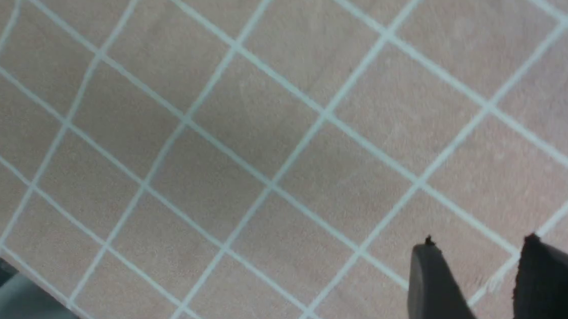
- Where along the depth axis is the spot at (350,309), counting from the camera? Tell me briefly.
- The camera is 20.1 cm from the spot at (350,309).
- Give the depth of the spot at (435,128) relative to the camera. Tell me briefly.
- 18.0 cm.
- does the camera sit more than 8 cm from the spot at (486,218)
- Yes
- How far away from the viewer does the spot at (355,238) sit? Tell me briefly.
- Looks like 19.6 cm.
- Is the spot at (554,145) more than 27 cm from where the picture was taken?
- No
